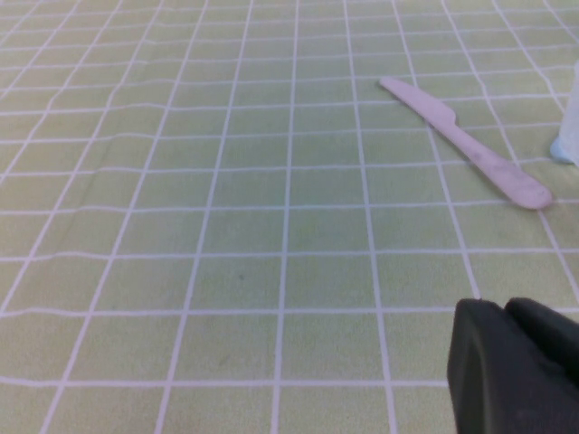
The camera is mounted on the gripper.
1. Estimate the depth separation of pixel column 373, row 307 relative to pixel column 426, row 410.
4.5 cm
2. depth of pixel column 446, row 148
37.5 cm
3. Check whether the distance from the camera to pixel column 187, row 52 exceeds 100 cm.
no
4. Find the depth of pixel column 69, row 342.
28.0 cm
